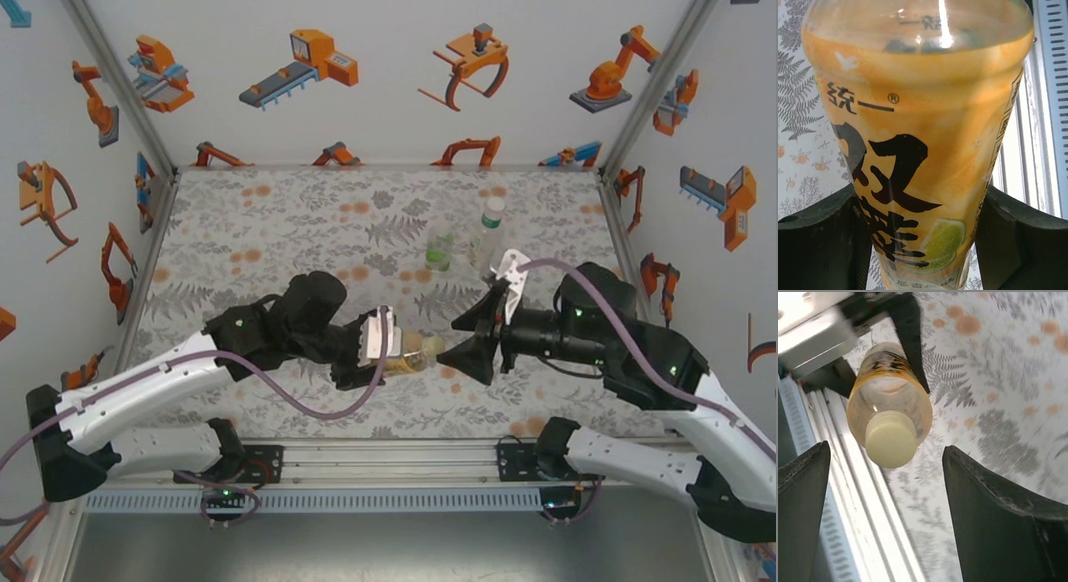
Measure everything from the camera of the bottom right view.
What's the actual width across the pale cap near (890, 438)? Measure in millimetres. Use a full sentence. Side to side, the width of the pale cap near (890, 438) is about 29 millimetres.
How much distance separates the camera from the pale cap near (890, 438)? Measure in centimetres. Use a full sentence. The range from the camera to the pale cap near (890, 438) is 16.6 centimetres.
